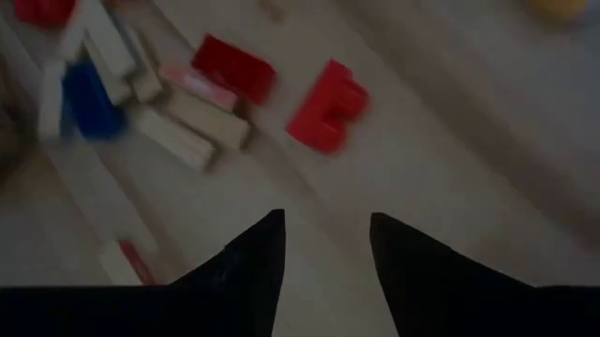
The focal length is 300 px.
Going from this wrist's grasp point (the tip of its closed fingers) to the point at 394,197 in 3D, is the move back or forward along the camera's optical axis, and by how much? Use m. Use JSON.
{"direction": "forward", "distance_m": 0.121}

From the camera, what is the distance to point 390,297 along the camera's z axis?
0.087m

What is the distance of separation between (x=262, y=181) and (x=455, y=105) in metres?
0.160

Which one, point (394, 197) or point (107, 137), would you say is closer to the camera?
point (394, 197)

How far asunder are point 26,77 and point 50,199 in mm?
140

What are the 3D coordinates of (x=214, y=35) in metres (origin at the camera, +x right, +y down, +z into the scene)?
(-0.079, -0.124, 0.277)

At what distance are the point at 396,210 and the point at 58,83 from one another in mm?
333

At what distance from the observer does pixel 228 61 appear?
0.243 meters

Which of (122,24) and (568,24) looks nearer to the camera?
(568,24)

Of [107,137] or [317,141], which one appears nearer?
[317,141]

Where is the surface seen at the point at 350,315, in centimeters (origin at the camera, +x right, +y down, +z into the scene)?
(3.7, 10.9, 22.8)

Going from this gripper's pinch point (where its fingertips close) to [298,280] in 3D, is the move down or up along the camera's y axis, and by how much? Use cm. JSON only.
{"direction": "down", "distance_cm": 6.8}

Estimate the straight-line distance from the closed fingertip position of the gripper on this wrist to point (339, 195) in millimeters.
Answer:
131

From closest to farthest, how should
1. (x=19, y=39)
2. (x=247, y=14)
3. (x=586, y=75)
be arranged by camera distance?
1. (x=586, y=75)
2. (x=247, y=14)
3. (x=19, y=39)

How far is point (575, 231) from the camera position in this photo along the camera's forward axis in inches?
8.07

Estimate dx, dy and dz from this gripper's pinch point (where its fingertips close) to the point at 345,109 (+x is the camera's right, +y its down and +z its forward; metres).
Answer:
(0.023, -0.063, 0.115)

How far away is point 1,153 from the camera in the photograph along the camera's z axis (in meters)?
0.289

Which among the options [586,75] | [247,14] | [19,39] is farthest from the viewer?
[19,39]

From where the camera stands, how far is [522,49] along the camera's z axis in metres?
0.223

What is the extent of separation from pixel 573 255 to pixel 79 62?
1.420 feet

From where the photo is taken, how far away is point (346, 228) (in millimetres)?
235

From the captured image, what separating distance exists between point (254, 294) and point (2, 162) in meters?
0.369

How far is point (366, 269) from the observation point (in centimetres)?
22.9

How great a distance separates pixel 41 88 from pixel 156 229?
208 millimetres

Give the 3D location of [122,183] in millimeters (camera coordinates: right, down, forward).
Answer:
(-166, 13, 282)

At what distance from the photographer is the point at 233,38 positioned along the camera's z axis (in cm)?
27.2

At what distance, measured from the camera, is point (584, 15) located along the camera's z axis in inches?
8.48
